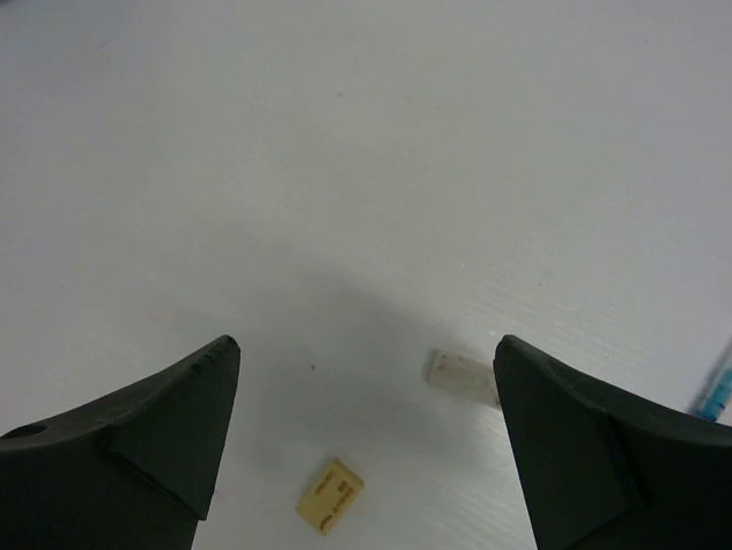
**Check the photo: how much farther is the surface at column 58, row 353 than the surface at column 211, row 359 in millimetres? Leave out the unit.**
163

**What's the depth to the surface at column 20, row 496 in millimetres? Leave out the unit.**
57

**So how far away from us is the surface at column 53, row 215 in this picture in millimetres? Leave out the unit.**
304

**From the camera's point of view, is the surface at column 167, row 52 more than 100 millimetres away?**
Yep

